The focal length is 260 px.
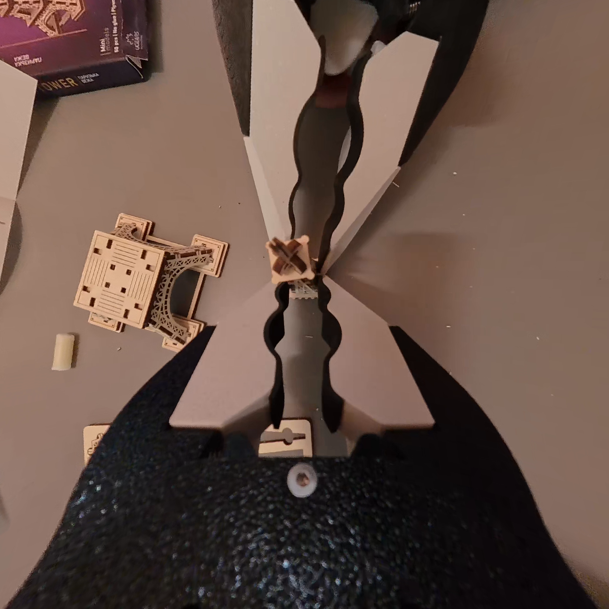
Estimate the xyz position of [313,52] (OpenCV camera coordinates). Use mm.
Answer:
(3, -91, 92)

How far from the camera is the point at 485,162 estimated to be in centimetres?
16.8

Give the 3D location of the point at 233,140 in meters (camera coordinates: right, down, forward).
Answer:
(-0.051, -0.118, 0.184)

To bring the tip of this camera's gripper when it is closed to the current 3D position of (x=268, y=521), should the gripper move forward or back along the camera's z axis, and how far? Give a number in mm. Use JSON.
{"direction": "back", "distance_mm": 108}

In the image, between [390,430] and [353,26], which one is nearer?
[390,430]

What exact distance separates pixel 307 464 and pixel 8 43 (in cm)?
32.5

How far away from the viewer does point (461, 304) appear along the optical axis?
0.17m

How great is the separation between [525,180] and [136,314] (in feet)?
0.84

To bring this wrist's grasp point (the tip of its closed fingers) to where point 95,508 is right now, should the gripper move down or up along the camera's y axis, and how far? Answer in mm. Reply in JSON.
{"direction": "down", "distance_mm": 54}

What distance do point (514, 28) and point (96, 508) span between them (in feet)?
1.01

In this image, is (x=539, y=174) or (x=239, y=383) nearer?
(x=239, y=383)

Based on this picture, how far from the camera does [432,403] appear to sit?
6.9 cm

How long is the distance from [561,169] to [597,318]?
9.8cm

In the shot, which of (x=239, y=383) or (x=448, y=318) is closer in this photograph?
(x=239, y=383)

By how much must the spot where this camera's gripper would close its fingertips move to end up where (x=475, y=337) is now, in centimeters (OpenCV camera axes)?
(11.2, 3.6, 1.5)

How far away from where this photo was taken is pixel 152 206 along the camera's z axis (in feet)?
0.62

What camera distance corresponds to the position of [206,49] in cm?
18.6

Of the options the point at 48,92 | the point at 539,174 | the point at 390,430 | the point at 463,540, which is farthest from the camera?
the point at 48,92

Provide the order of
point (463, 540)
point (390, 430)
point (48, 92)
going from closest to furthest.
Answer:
point (463, 540) < point (390, 430) < point (48, 92)

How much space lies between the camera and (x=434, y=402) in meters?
0.07

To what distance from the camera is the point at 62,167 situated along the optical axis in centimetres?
19.4

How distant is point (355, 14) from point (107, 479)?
0.17m

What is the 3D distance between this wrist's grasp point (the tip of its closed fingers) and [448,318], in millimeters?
100

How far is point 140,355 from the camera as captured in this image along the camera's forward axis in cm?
18.7

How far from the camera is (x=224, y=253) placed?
0.590ft

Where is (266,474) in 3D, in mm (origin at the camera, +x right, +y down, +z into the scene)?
(-8, 34, 51)

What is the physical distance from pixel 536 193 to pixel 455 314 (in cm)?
9.4
